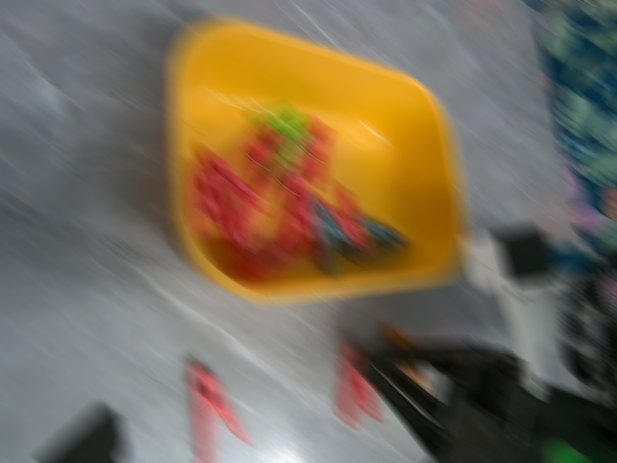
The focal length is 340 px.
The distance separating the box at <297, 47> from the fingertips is 221mm.
